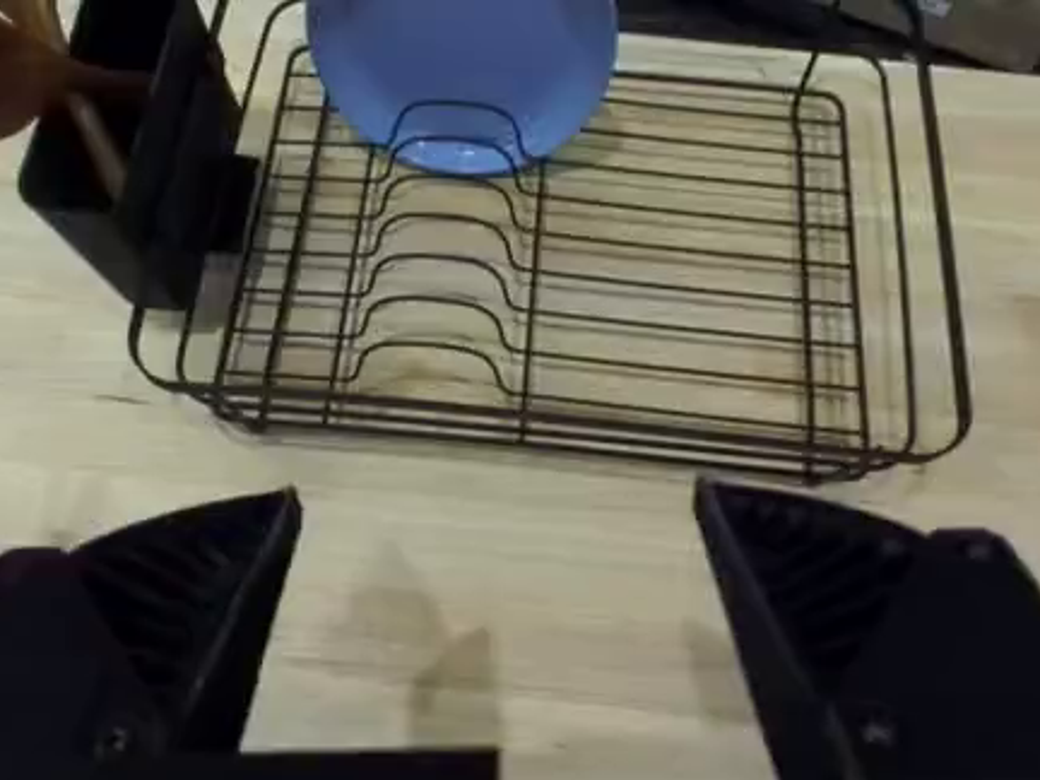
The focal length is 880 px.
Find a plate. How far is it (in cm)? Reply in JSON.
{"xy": [465, 80], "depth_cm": 53.2}
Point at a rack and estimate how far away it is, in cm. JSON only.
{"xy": [670, 299], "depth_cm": 54.0}
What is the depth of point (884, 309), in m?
0.540
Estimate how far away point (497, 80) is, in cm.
53.0
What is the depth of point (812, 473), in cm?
49.1
